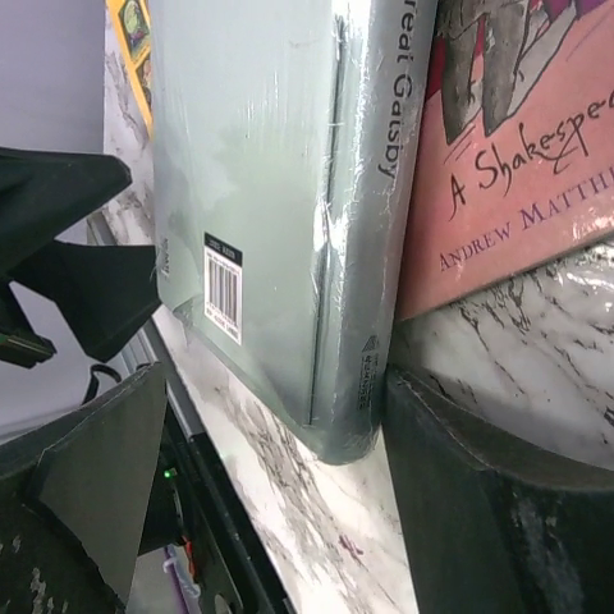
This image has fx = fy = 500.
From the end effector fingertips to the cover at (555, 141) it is 9.4 centimetres.
